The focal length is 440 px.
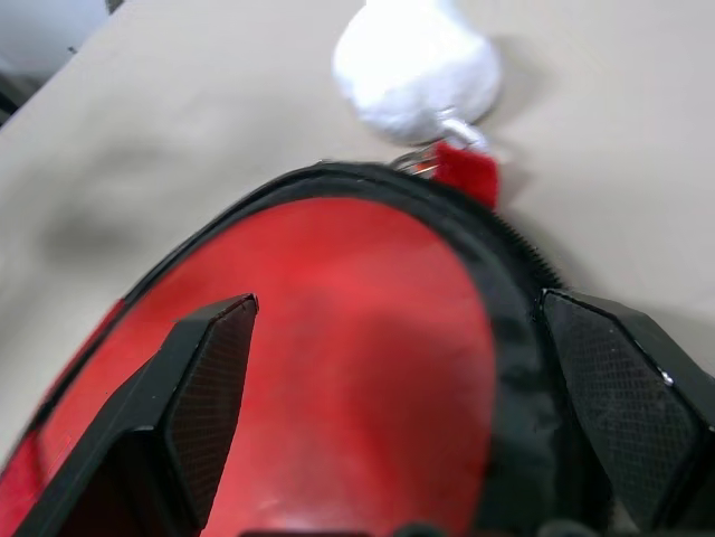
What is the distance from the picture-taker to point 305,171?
19.2 centimetres

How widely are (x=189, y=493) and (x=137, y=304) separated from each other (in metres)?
0.166

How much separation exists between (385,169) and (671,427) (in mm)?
117

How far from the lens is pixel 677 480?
0.199ft

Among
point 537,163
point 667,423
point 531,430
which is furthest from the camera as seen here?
point 537,163

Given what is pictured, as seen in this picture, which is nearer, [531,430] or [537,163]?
[531,430]

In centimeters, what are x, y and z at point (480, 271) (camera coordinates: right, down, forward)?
(3.4, 0.1, 11.8)

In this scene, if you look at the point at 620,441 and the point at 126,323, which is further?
the point at 126,323

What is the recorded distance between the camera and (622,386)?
7.3 centimetres

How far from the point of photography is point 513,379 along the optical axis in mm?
101

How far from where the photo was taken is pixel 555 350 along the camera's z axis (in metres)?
0.101

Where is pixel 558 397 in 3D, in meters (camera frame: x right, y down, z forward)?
(0.045, 0.028, 0.095)

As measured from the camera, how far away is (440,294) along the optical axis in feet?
0.387

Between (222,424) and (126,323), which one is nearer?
(222,424)

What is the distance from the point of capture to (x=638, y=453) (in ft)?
0.223

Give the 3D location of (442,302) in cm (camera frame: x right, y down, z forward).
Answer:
(2.4, 0.9, 11.6)

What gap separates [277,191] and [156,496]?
0.155 m

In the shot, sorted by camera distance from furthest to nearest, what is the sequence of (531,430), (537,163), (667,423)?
(537,163), (531,430), (667,423)

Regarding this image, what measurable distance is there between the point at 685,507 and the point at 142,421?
0.248ft

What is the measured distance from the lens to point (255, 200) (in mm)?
204

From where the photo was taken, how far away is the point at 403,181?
0.479 feet

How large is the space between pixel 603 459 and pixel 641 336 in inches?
0.90
